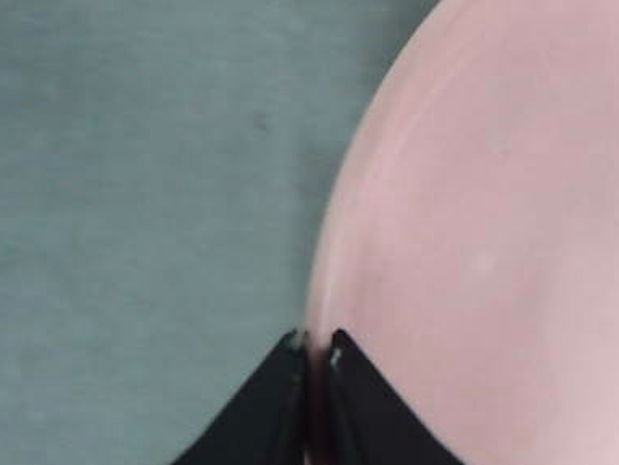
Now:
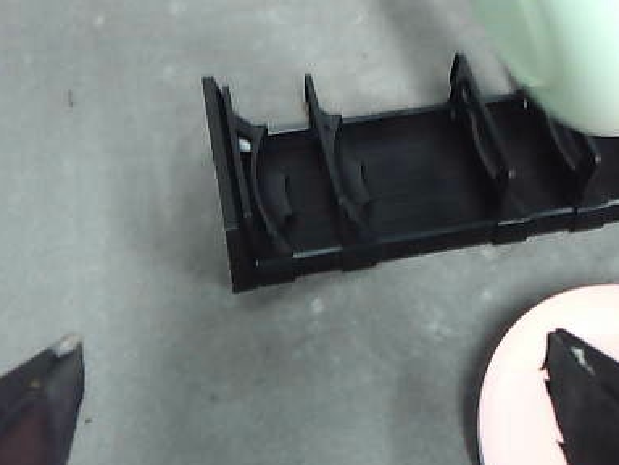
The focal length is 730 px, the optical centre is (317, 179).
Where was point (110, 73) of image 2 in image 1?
[302, 90]
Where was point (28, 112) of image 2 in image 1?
[219, 131]
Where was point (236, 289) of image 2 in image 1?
hidden
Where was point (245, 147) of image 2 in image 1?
hidden
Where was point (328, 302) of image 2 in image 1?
hidden
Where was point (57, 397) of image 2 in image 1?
on the gripper
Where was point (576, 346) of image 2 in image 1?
on the gripper
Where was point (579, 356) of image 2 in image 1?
on the gripper
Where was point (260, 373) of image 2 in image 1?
out of view
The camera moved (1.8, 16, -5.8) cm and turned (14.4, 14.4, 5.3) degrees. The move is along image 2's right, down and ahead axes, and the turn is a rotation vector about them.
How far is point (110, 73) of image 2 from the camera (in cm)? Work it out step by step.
In image 1: (302, 90)
Lens distortion: small
Corrected for the turn = (302, 90) rotated by (-14.4, -14.4, -5.3) degrees = (113, 286)
Parallax in y = 286 − 73 = 213 px
Pixels from centre = 286 − 179 = 107 px
Depth = (focal length × move down − pixels from centre × move ahead) / parallax = (730 × 16 − 107 × (-5.8)) / 213 = (11680 − (-620.6)) / 213 = 12300.6 / 213 = 57.7 cm
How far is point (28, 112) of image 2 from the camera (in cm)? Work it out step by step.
In image 1: (219, 131)
Lens distortion: small
Corrected for the turn = (219, 131) rotated by (-14.4, -14.4, -5.3) degrees = (22, 339)
Parallax in y = 339 − 112 = 227 px
Pixels from centre = 339 − 179 = 160 px
Depth = (focal length × move down − pixels from centre × move ahead) / parallax = (730 × 16 − 160 × (-5.8)) / 227 = (11680 − (-928)) / 227 = 12608 / 227 = 55.5 cm
